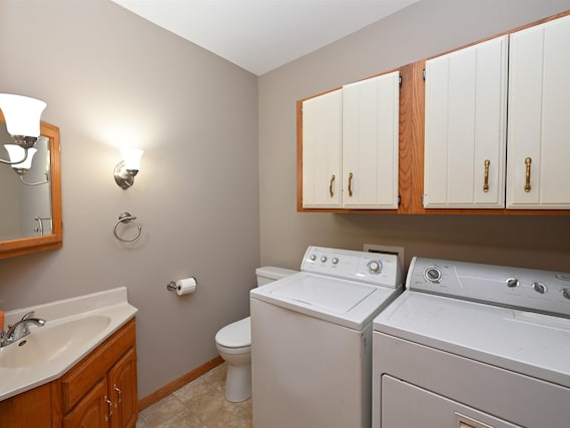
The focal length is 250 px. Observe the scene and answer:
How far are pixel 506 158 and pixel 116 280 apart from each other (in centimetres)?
230

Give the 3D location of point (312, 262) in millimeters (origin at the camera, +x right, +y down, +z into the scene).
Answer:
(207, 356, 1826)

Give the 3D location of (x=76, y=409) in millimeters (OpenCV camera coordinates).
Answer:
(-873, 824, 1095)

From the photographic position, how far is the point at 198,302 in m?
2.15

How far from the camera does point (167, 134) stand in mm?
1942

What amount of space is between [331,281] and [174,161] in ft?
4.87

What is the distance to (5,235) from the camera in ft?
3.95

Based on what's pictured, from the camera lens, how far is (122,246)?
5.71 feet

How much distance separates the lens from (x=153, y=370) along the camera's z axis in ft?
6.21

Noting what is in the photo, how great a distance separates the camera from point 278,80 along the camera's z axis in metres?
2.42

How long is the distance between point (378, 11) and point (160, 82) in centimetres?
164

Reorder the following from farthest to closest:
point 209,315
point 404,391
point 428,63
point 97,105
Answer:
point 209,315
point 97,105
point 428,63
point 404,391

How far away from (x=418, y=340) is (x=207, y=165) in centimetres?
195

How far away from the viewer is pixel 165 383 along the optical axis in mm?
1959

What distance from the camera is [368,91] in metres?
1.44

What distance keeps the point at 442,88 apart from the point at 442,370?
126 centimetres

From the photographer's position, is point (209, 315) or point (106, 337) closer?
point (106, 337)

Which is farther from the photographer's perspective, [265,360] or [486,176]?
[265,360]

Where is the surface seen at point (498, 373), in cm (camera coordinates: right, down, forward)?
(72, 54, 80)

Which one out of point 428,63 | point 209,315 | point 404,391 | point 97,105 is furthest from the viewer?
point 209,315

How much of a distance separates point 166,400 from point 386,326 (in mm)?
1829

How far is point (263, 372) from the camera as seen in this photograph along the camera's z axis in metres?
1.46

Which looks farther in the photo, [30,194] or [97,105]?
[97,105]
